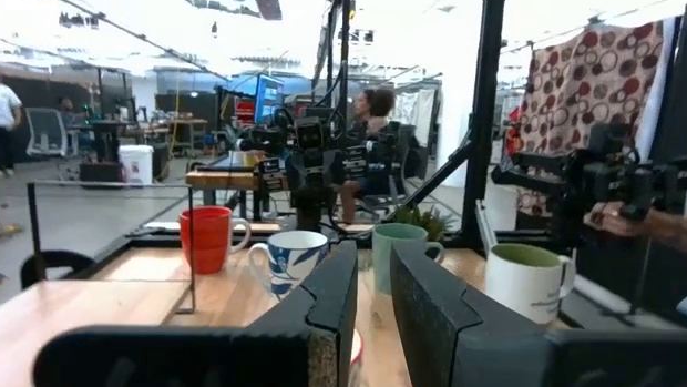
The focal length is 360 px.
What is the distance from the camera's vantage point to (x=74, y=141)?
4533mm

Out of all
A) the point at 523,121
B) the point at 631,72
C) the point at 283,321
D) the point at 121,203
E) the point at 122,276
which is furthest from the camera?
the point at 121,203

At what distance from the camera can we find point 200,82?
4.777 metres

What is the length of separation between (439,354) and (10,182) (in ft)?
17.802

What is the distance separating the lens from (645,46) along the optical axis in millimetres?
2140

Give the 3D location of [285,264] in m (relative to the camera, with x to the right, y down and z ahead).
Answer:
(-0.075, 0.092, 0.465)

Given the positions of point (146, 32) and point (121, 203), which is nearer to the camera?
point (121, 203)

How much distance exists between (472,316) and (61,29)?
587.6 centimetres

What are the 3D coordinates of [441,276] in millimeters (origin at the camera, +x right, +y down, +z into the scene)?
(22, 18, 79)

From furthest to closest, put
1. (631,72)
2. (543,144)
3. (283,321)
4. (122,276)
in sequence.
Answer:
(543,144) > (631,72) > (122,276) > (283,321)

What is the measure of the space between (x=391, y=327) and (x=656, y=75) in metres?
2.528

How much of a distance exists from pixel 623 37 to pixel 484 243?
240.9 centimetres

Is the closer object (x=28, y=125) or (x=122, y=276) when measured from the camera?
(x=122, y=276)

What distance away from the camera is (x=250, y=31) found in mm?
4644

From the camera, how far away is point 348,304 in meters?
0.072

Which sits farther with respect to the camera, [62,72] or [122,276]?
[62,72]

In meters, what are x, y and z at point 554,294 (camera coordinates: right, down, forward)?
(0.283, 0.135, 0.476)

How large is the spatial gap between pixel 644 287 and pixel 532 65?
1945mm

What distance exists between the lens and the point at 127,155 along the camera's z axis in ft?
14.924

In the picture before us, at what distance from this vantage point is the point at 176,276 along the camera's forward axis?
0.608 metres

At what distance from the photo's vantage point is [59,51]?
4.407m

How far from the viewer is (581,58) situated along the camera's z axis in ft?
8.327

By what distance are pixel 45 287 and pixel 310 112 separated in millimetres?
464
